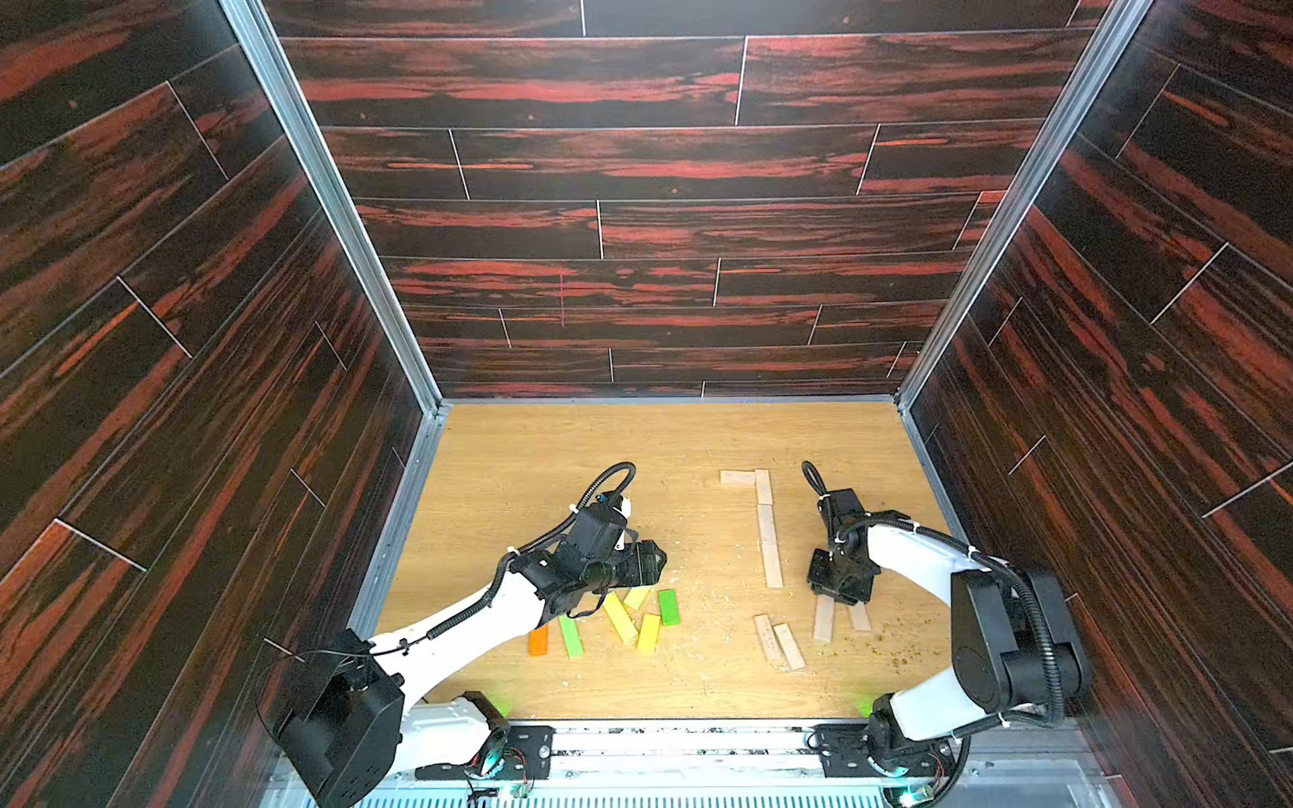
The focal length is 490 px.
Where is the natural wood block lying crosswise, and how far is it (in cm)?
(728, 477), 106.0 cm
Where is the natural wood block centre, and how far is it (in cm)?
(769, 535), 98.1 cm
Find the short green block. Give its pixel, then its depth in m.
(669, 598), 0.900 m
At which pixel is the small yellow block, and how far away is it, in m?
(648, 637), 0.851 m
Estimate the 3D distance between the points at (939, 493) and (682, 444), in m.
0.58
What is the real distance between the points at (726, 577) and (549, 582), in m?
0.45
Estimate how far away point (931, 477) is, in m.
1.13
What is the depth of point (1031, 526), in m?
0.84
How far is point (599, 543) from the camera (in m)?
0.64
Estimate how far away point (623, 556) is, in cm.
73.7
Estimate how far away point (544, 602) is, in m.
0.57
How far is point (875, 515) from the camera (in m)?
0.70
